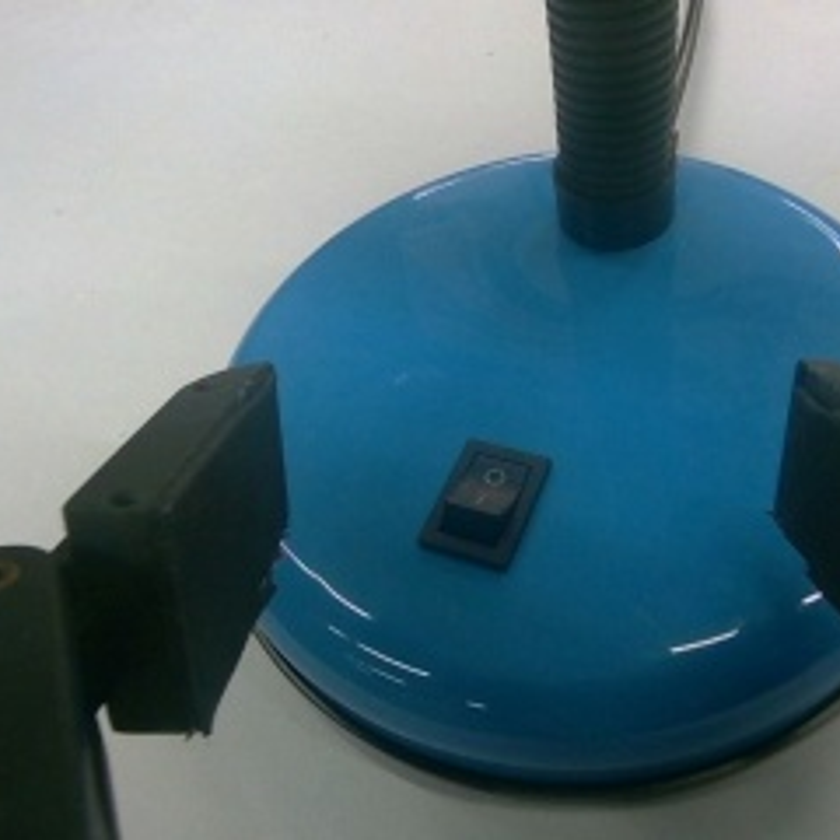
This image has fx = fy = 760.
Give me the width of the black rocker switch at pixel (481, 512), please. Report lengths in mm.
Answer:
14
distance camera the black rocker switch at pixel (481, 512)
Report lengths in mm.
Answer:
119
